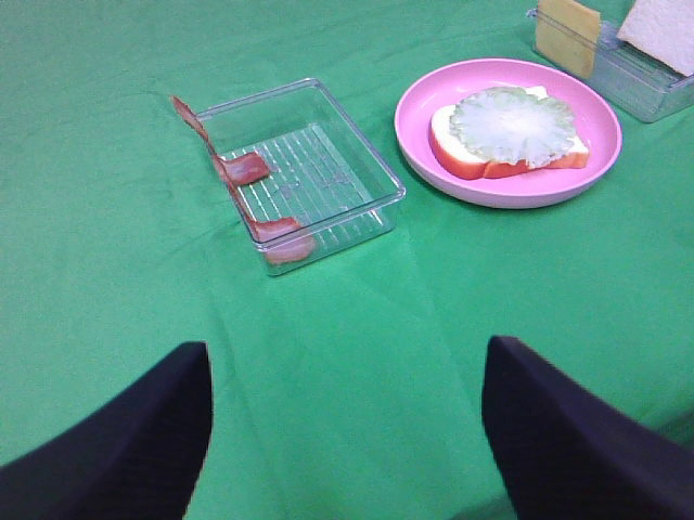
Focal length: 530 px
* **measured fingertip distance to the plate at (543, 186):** 42.1 centimeters
